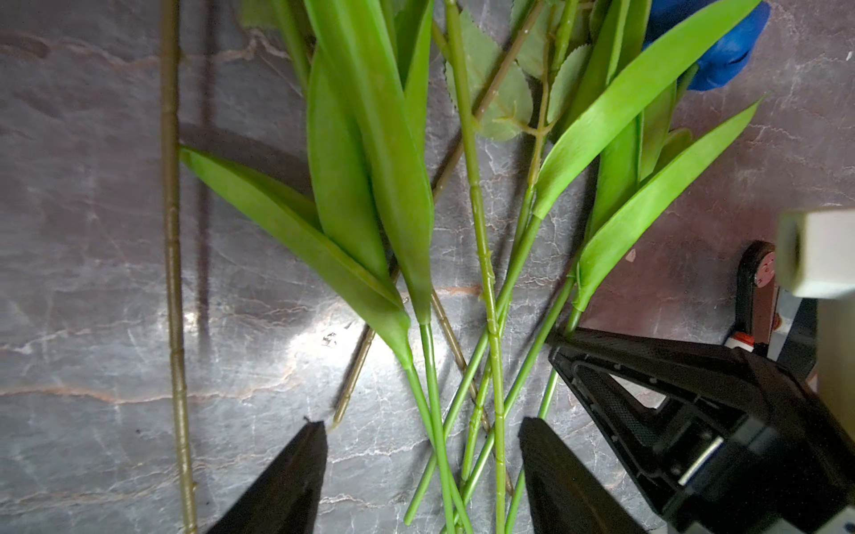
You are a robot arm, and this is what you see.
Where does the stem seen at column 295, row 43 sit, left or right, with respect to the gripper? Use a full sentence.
To line up with the stem seen at column 295, row 43, the gripper must shift left.
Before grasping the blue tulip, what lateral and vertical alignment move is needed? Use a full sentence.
To face the blue tulip head-on, the hand should translate 14.6 centimetres right and 10.6 centimetres up.
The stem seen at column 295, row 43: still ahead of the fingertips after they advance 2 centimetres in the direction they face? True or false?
True
